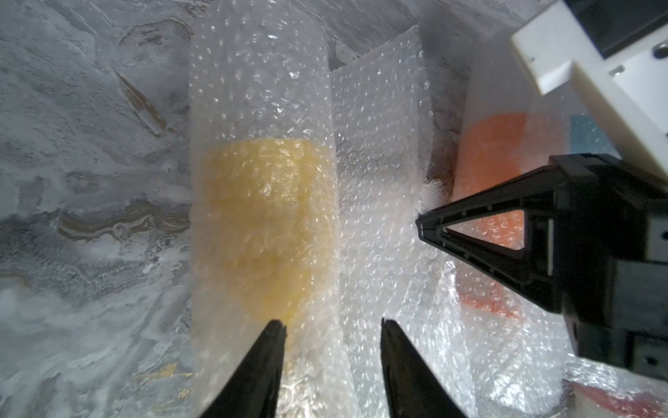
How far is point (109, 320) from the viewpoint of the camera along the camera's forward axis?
169 mm

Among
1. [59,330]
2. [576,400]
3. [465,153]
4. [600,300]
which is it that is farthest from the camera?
[576,400]

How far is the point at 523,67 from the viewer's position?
0.367ft

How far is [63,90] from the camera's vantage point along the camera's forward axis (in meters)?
0.17

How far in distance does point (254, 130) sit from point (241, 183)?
0.087ft

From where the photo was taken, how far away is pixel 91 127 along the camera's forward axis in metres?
0.17

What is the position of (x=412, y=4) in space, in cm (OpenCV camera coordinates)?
(9.3, -22.9, 28.8)

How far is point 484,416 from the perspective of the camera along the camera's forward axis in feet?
0.87

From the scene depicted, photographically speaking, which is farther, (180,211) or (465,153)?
(465,153)

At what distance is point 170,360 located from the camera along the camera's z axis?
0.585 ft

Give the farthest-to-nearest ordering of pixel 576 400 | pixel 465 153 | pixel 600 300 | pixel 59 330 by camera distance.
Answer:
pixel 576 400 → pixel 465 153 → pixel 59 330 → pixel 600 300

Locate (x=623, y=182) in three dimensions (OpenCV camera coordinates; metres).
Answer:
(0.121, -0.010, 0.102)

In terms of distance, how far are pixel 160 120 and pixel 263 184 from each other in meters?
0.12

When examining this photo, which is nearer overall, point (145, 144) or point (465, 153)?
point (145, 144)

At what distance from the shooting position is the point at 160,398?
0.573ft

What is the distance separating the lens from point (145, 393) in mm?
172

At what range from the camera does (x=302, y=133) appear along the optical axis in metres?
0.14

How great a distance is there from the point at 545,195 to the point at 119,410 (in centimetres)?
27.6

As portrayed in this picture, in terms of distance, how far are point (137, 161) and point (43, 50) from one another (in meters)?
0.09

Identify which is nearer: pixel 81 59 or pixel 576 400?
pixel 81 59

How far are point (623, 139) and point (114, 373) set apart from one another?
0.30m

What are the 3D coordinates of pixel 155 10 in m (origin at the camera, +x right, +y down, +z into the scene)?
(-0.142, -0.148, 0.192)

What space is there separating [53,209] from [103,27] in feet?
0.42
